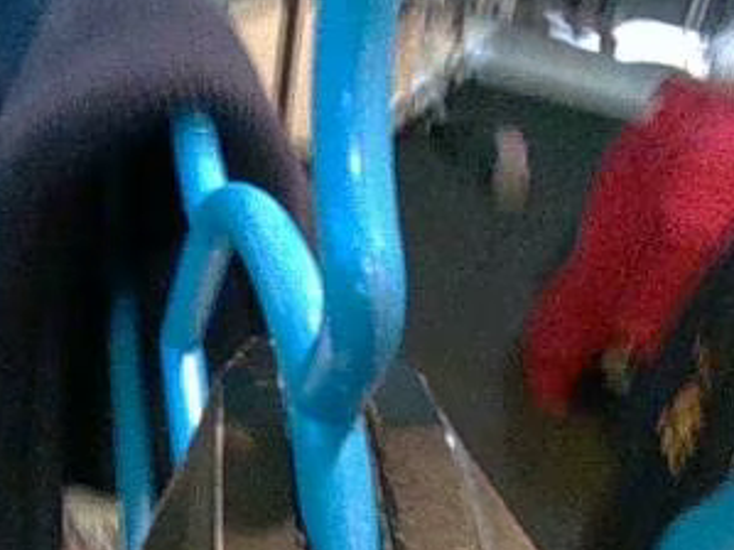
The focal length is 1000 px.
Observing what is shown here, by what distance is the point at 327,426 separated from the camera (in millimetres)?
75

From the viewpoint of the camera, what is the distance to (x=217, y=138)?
11.0cm

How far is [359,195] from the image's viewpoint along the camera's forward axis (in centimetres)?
6.8

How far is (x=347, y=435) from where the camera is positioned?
2.96 inches

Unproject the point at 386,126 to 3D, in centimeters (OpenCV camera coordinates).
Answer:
(0.1, -1.0, 6.9)

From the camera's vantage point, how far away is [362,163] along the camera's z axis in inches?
2.66

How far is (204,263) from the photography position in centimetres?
9.9

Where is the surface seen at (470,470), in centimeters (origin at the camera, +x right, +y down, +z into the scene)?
(0.7, 1.4, 7.8)

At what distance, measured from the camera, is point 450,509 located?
0.074 meters

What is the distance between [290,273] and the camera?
0.266 ft

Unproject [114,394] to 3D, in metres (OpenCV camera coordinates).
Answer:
(-0.034, 0.016, 0.133)

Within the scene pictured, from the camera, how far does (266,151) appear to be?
0.373 ft
